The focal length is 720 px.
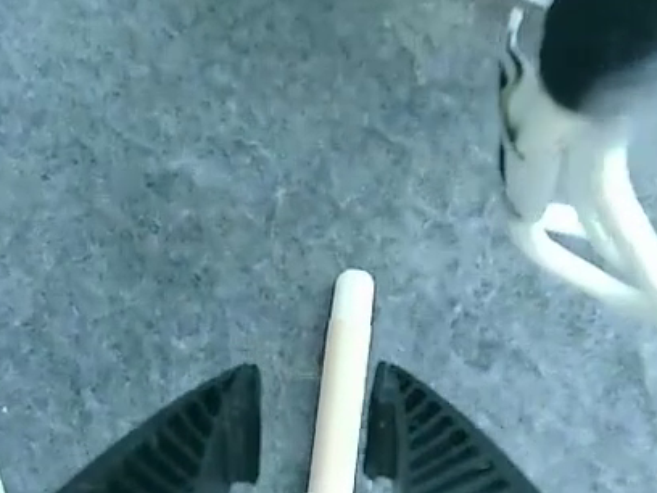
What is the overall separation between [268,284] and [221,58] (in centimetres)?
7.1

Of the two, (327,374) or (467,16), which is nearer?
(327,374)

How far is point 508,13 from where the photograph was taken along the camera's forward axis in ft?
0.749

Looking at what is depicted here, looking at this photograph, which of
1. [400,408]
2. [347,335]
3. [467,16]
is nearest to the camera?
[400,408]

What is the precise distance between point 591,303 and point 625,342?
0.047 feet

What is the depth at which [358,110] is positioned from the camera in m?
0.220

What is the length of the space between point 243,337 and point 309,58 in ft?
0.286

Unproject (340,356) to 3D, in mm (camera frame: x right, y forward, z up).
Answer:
(3, 200, -30)

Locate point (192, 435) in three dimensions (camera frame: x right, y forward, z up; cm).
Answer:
(-2.1, 10.9, -2.9)

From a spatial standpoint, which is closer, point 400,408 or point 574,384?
point 400,408

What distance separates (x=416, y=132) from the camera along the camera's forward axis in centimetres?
22.0

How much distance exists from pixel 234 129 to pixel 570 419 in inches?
5.05

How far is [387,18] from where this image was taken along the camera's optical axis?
0.743 ft

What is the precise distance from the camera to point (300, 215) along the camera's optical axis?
0.701 feet

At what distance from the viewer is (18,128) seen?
21.5cm

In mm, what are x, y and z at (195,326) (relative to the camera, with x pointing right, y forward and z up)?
(-38, 207, -23)

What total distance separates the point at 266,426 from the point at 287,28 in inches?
4.72

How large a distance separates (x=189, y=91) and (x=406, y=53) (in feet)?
0.222

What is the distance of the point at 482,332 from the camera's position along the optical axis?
209 millimetres

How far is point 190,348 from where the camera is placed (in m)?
0.206

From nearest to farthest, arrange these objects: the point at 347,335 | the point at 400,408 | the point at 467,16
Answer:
the point at 400,408 < the point at 347,335 < the point at 467,16

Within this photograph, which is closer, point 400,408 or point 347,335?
point 400,408

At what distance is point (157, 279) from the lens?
20.9cm
